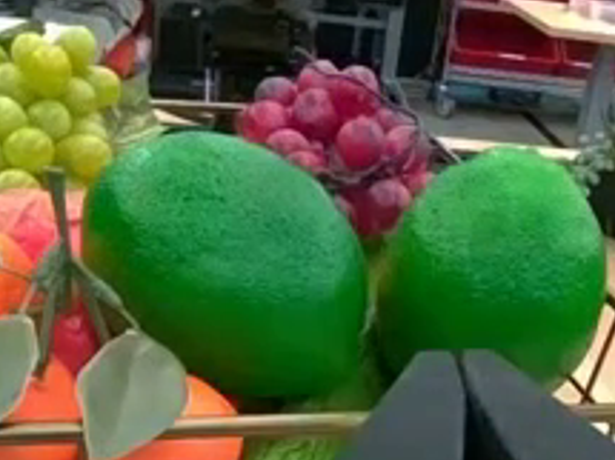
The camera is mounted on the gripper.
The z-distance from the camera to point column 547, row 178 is 273 mm.
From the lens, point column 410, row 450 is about 77 mm away.
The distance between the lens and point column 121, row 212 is 243 mm.
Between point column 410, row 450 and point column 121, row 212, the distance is 177 mm.
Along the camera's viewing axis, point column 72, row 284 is 233 mm out.
